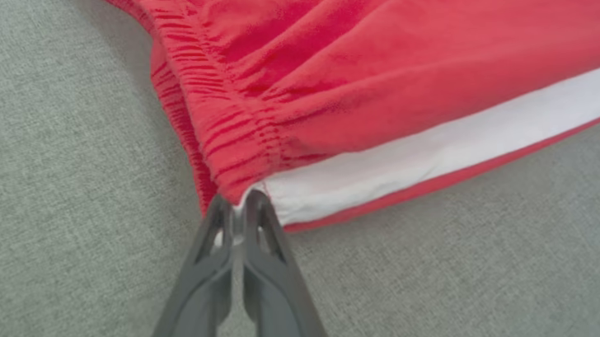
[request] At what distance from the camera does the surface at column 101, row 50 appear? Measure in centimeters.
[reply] 16.7 cm
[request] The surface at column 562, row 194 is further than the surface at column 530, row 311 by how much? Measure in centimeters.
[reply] 3.9 cm
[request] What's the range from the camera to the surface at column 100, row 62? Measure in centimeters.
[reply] 16.3 cm
